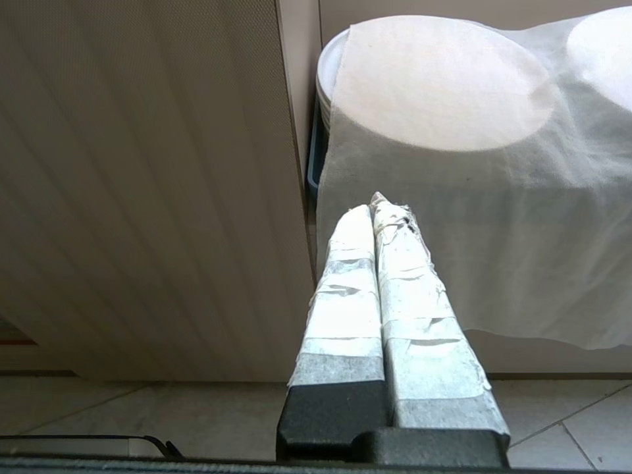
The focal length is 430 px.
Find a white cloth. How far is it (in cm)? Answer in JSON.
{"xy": [583, 203], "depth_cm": 37.4}
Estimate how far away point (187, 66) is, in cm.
27.1
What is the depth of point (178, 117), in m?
0.30
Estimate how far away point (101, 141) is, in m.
0.32
